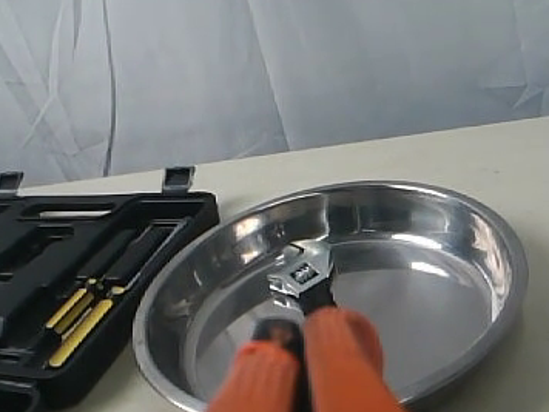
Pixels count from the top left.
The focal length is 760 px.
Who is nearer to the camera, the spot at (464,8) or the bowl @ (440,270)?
The bowl @ (440,270).
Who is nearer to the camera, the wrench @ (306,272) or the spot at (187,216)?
The wrench @ (306,272).
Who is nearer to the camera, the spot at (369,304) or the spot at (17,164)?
The spot at (369,304).
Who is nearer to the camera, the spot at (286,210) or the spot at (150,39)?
The spot at (286,210).
